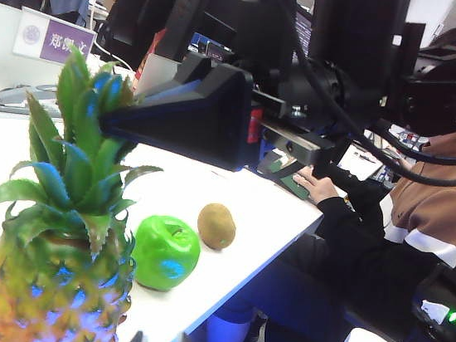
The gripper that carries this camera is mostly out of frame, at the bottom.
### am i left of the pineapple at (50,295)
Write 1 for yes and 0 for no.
0

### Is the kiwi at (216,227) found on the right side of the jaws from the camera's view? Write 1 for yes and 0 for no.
1

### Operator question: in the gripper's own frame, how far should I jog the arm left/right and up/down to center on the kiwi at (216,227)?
3.1 cm to the right / 22.9 cm down

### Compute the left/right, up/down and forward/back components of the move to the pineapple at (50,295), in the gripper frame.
7.3 cm to the left / 7.5 cm down / 8.9 cm forward

